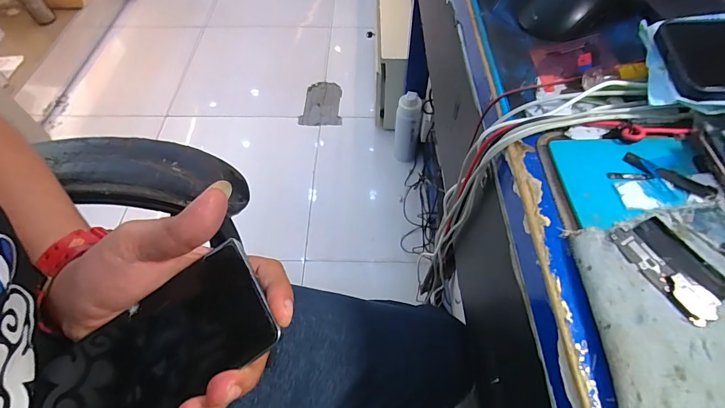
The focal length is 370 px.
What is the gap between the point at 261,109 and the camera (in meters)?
2.062

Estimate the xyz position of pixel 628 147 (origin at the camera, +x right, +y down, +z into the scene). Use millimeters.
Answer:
(209, -45, 292)

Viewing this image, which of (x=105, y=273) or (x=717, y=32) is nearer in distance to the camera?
(x=105, y=273)

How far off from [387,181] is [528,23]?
1.125 metres

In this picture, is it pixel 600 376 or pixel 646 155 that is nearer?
pixel 600 376

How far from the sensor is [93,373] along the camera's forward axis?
24.0 cm

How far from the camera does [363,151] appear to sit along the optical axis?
1.549 metres

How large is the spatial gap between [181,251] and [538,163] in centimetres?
26.3

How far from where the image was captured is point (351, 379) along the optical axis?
0.395 meters

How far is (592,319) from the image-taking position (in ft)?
0.735

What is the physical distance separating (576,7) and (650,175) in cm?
21.2

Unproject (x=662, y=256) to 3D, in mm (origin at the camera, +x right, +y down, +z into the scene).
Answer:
(191, 33, 236)

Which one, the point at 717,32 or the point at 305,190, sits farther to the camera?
the point at 305,190

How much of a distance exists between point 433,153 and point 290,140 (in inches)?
25.91

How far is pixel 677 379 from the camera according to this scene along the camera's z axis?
0.198 m

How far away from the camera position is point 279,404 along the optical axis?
36.4 centimetres

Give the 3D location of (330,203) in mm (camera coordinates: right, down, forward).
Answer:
(-148, -1, 1737)

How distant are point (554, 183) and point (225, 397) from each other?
0.260 metres

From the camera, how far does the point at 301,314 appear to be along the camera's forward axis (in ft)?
1.364

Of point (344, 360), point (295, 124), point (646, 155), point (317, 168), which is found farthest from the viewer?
point (317, 168)

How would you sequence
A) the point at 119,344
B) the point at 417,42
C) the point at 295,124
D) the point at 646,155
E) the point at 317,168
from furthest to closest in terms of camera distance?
1. the point at 317,168
2. the point at 295,124
3. the point at 417,42
4. the point at 646,155
5. the point at 119,344

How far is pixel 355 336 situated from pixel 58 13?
2168 millimetres

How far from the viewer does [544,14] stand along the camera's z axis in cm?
38.6
